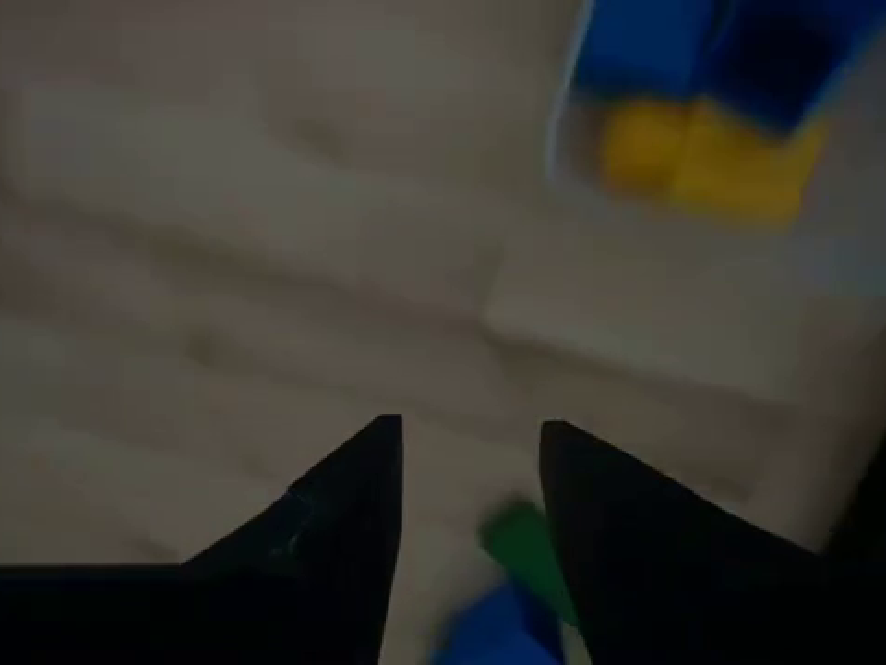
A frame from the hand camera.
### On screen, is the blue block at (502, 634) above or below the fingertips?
In the 2D image, the blue block at (502, 634) is below the fingertips.

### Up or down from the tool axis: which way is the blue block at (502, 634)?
It's down in the gripper's frame.

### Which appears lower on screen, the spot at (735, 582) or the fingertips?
In the photo, the spot at (735, 582) appears lower than the fingertips.

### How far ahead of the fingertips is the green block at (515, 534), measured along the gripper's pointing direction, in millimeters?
Around 109 mm forward.

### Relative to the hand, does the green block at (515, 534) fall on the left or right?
Right, judging by the image.

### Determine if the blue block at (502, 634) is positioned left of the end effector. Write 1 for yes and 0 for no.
0

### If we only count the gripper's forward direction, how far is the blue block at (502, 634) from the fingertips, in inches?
3.6 in.

